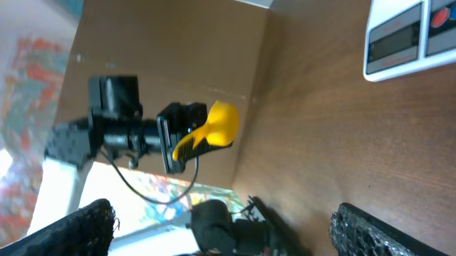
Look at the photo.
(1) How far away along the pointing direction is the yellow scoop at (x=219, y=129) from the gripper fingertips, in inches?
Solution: 8.7 in forward.
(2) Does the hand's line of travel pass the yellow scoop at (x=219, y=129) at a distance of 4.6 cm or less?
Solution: No
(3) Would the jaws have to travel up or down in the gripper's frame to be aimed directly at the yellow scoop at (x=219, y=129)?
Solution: The gripper should go down.
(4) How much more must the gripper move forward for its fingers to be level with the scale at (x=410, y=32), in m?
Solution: 0.173 m or so.
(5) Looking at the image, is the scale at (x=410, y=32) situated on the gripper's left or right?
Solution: Should be right.
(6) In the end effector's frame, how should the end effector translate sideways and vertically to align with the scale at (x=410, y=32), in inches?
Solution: Move the gripper 7.1 in right and 2.5 in up.
